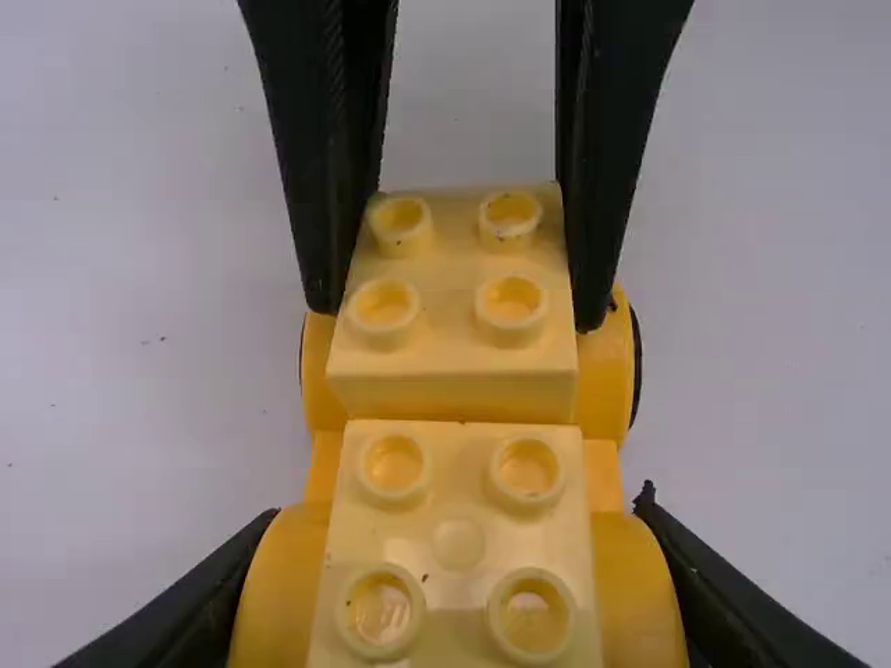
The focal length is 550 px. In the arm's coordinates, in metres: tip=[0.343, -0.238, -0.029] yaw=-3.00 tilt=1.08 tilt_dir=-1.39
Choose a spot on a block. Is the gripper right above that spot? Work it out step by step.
Block: pixel (460, 550)
Spot straight below the gripper: (460, 536)
Offset right in the image ≈ 0.003 m
Offset up in the image ≈ -0.009 m
Image right, in the arm's axes = (cos(yaw), sin(yaw)) = (cos(-3.00), sin(-3.00)) = (-0.990, -0.141)
Image up, in the arm's axes = (-sin(yaw), cos(yaw)) = (0.141, -0.990)
Move = offset right * image right + offset up * image up = 0.003 * (-0.990, -0.141) + (-0.009) * (0.141, -0.990) = (-0.004, 0.008) m
New position = tip + move = (0.343, -0.238) + (-0.004, 0.008) = (0.339, -0.230) m
Distance to move = sqrt((-0.004)^2 + 0.008^2) = 0.009 m
Lined up (within 0.02 m)? 0.009 < 0.02, so yes
